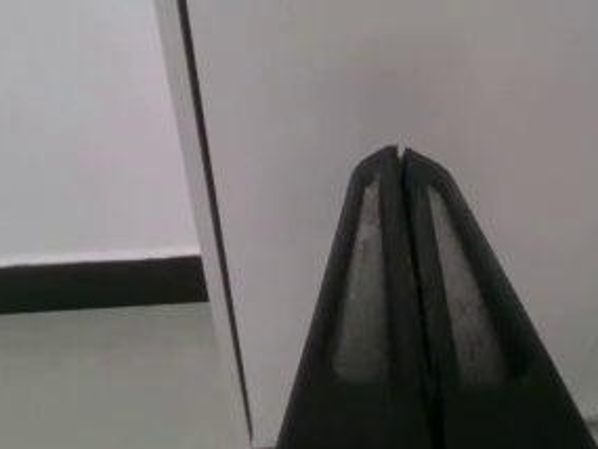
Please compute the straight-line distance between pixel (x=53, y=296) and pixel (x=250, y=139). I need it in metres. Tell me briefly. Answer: About 0.522 metres, straight-line.
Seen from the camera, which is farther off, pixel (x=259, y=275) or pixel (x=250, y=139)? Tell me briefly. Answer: Pixel (x=259, y=275).
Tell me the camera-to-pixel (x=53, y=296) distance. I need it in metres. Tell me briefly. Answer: Depth: 0.744 metres.
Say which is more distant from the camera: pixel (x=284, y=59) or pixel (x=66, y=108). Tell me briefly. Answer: Pixel (x=66, y=108) is deeper.
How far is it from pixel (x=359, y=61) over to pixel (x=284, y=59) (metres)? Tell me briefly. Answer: Around 0.030 metres, point to point.
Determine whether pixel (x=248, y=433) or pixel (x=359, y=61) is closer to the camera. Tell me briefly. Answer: I'd say pixel (x=359, y=61).
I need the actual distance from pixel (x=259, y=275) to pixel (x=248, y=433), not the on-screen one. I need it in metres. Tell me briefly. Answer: Somewhere around 0.151 metres.
